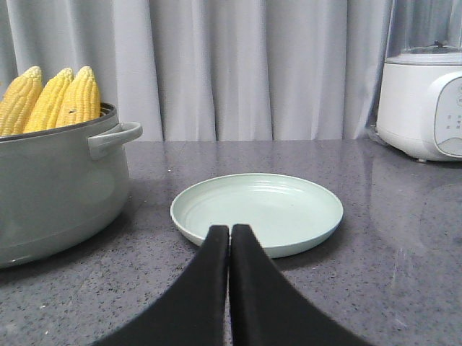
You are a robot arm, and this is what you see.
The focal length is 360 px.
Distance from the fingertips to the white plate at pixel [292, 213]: 32 cm.
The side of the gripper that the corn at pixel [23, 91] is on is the left.
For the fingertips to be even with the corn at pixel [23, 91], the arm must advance 37 cm.
